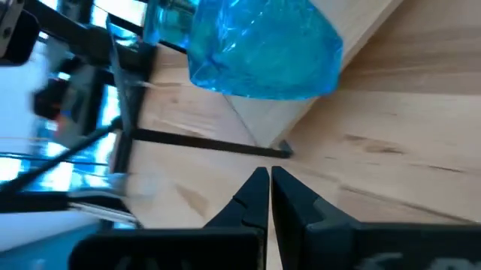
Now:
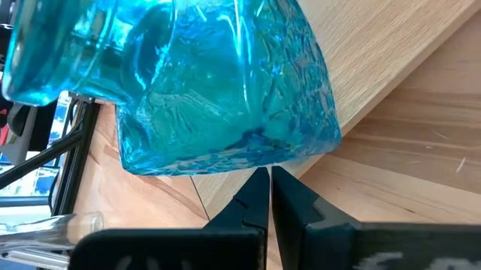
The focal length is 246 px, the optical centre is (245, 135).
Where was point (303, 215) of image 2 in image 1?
on the gripper
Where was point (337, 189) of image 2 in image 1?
[343, 111]
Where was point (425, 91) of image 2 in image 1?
[400, 36]
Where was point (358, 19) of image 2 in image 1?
out of view
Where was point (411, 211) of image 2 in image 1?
[391, 114]
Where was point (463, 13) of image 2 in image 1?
out of view
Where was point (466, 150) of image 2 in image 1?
[424, 69]
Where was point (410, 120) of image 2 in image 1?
[391, 56]
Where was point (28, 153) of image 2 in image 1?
[81, 137]
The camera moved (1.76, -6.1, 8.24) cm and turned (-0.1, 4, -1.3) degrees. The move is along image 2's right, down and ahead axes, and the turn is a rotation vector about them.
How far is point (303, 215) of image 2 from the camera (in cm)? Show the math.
In image 1: it moves with the camera, so can't triangulate
Depth by eye: about 6.4 cm
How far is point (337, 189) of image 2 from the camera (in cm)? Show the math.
In image 1: (343, 111)
Lens distortion: small
Without the rotation = (343, 111) rotated by (0.1, -4, 1.3) degrees = (324, 113)
Parallax in y = 113 - 189 = -76 px
Pixels from centre = 113 - 135 = -22 px
Depth = (focal length * move down - pixels from centre * move ahead) / parallax = (246 * (-6.1) - (-22) * 8.24) / (-76) = (-1500.6 - (-181.28)) / (-76) = -1319.32 / (-76) = 17.4 cm
